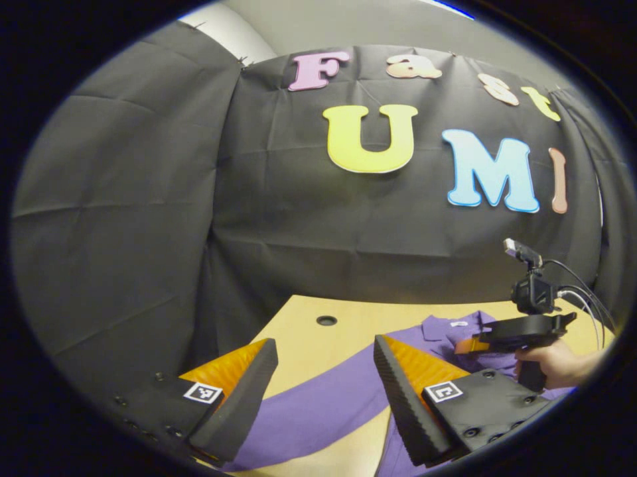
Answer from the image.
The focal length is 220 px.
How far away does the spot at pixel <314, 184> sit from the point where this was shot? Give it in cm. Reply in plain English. From where the picture was taken, the spot at pixel <314, 184> is about 76.0 cm away.
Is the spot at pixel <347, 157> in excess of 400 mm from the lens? Yep.
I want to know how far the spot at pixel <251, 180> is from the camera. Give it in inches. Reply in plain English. The depth of the spot at pixel <251, 180> is 33.4 in.
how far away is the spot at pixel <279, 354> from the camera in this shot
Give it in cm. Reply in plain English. In this image, the depth of the spot at pixel <279, 354> is roughly 37.7 cm.
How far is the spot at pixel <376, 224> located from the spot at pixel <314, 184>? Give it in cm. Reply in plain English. The real-world distance between the spot at pixel <376, 224> and the spot at pixel <314, 184> is approximately 28.0 cm.
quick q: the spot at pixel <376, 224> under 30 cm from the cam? Nope.
